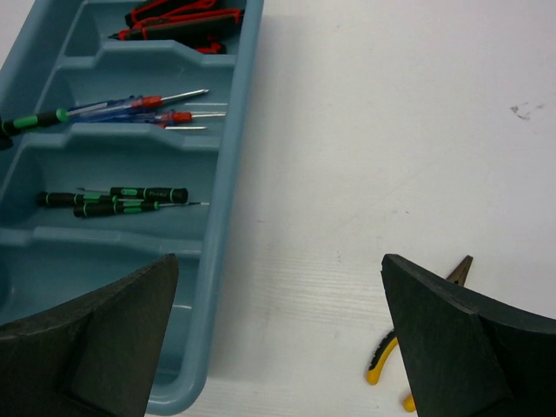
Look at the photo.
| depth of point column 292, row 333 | 34 cm |
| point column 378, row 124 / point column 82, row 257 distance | 37 cm |
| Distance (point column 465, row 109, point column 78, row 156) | 47 cm |
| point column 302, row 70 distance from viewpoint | 46 cm |
